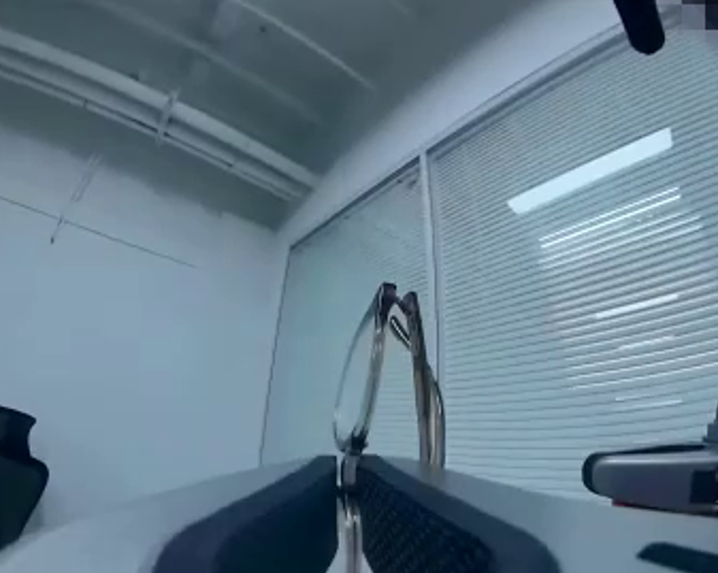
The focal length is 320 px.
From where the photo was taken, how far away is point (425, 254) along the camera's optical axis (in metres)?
1.115

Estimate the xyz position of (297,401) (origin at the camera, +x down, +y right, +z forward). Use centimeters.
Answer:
(53.8, -28.6, 142.6)

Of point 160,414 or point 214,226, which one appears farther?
point 214,226

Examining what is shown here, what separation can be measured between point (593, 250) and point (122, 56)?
2.834m

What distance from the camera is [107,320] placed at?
1408 mm

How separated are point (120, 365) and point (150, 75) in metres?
1.819

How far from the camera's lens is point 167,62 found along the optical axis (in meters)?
1.827

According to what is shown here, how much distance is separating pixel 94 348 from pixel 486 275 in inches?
70.95

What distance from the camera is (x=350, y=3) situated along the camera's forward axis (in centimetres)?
168.2

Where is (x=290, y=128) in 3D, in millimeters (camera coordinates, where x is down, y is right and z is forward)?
(-1266, -533, 2398)

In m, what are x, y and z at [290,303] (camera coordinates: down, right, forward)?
(0.095, -0.385, 1.782)

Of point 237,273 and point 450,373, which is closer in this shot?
point 450,373

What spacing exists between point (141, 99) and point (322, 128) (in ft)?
4.190

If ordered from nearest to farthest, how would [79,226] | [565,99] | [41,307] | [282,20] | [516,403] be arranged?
1. [516,403]
2. [565,99]
3. [41,307]
4. [79,226]
5. [282,20]

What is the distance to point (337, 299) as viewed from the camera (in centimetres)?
145.1

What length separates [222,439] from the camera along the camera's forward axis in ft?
5.101

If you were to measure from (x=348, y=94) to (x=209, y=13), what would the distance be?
43.56 inches

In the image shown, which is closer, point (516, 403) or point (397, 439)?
point (516, 403)

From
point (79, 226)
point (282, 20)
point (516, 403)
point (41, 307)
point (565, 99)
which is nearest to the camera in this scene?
point (516, 403)

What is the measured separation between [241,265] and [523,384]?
1788 mm

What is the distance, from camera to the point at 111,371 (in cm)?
134.8

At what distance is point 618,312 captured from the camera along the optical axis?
62.3 centimetres

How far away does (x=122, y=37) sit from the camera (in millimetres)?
1607
